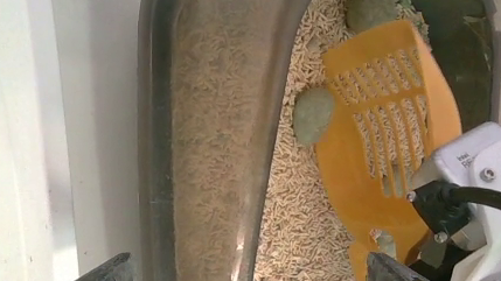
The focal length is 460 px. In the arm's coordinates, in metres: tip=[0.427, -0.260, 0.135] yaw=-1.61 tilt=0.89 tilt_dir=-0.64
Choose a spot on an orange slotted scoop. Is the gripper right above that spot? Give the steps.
Orange slotted scoop: pixel (397, 111)
Spot straight below the gripper: (186, 237)
Offset right in the image ≈ 0.117 m
Offset up in the image ≈ 0.052 m
Image right, in the arm's axes = (cos(yaw), sin(yaw)) = (cos(-1.61), sin(-1.61)) = (-0.039, -0.999)
Image up, in the arm's axes = (-sin(yaw), cos(yaw)) = (0.999, -0.039)
Move = offset right · image right + offset up · image up = 0.117 · (-0.039, -0.999) + 0.052 · (0.999, -0.039) = (0.047, -0.119) m
Goal = tip + move = (0.427, -0.260) + (0.047, -0.119) = (0.474, -0.379) m
Length of the move = √(0.047² + (-0.119)²) = 0.128 m
Lined up (within 0.02 m)? 0.128 ≥ 0.02, so no
